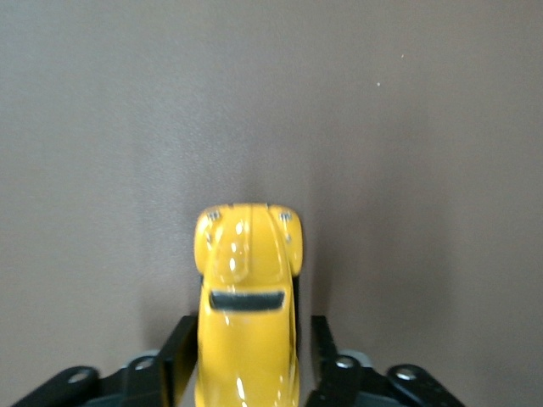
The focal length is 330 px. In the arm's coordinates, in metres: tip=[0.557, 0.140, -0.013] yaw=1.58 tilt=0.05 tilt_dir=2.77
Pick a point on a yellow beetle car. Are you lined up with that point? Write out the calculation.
Yellow beetle car: at (247, 280)
Going straight down, the gripper lands at: (253, 331)
Offset right in the image ≈ 0.000 m
Offset up in the image ≈ 0.036 m
Image right, in the arm's axes = (cos(yaw), sin(yaw)) = (cos(1.58), sin(1.58)) = (-0.009, 1.000)
Image up, in the arm's axes = (-sin(yaw), cos(yaw)) = (-1.000, -0.009)
Move = offset right × image right + offset up × image up = 0.000 × (-0.009, 1.000) + 0.036 × (-1.000, -0.009) = (-0.036, 0.000) m
Target = tip + move = (0.557, 0.140) + (-0.036, 0.000) = (0.521, 0.140) m
Length of the move = √((-0.036)² + 0.000²) = 0.036 m
Lined up (within 0.02 m)? 0.036 ≥ 0.02, so no
